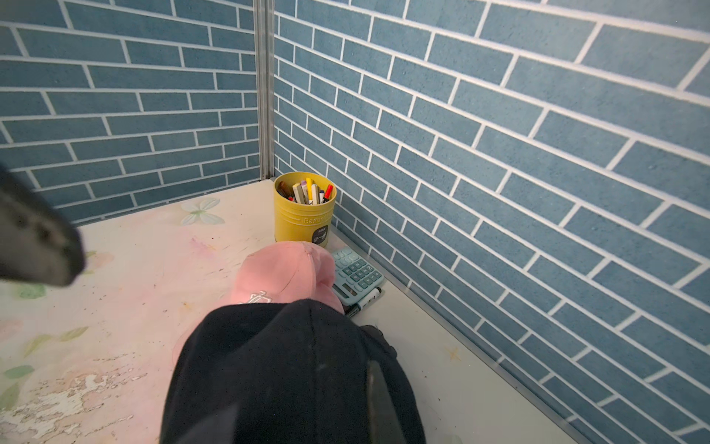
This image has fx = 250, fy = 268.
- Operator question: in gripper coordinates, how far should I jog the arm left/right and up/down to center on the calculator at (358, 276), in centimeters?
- 0.2 centimeters to the left / 22.7 centimeters down.
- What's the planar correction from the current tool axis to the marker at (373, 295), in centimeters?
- 2.7 centimeters to the right / 24.7 centimeters down.
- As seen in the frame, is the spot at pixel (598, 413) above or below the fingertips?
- Below.
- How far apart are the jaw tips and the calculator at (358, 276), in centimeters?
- 43.0 centimeters.
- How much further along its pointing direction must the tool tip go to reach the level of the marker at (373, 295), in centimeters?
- 33.5 centimeters.
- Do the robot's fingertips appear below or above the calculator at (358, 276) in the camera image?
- Below.
